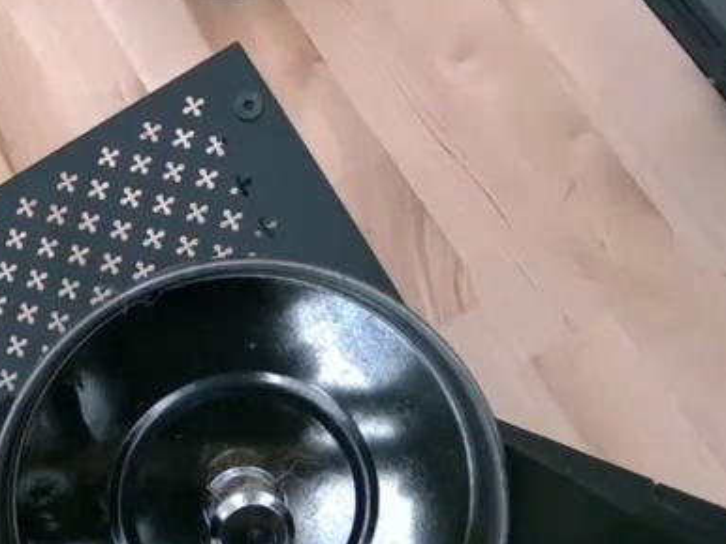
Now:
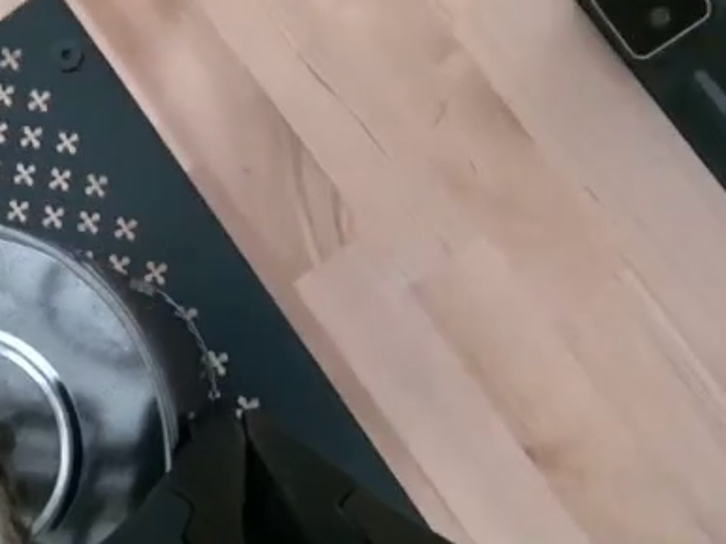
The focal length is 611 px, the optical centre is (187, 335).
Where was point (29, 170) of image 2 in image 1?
[201, 209]
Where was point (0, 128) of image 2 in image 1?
[177, 169]
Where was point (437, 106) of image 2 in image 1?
[565, 182]
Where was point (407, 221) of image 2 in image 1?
[529, 292]
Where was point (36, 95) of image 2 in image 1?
[214, 140]
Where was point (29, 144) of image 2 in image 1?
[203, 184]
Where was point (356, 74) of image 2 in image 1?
[483, 146]
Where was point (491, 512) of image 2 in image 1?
out of view
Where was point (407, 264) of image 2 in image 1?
[527, 335]
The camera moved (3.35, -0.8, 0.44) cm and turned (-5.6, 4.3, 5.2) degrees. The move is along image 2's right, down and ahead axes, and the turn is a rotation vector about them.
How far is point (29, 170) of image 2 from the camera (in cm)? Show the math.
Match in image 1: (201, 209)
Lens distortion: small
Without the rotation = (201, 209) rotated by (5.6, -4.3, -5.2) degrees = (140, 146)
Shift in x = 140 - 29 = 111 px
Pixels from centre = 140 - 187 = -47 px
Depth = (focal length * move right - pixels from centre * move ahead) / shift = (611 * 3.35 - (-47) * 0.44) / 111 = (2046.85 - (-20.68)) / 111 = 2067.53 / 111 = 18.6 cm
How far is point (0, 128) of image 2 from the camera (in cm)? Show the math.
Match in image 1: (177, 169)
Lens distortion: small
Without the rotation = (177, 169) rotated by (5.6, -4.3, -5.2) degrees = (112, 106)
Shift in x = 112 - 0 = 112 px
Pixels from centre = 112 - 187 = -75 px
Depth = (focal length * move right - pixels from centre * move ahead) / shift = (611 * 3.35 - (-75) * 0.44) / 112 = (2046.85 - (-33)) / 112 = 2079.85 / 112 = 18.6 cm
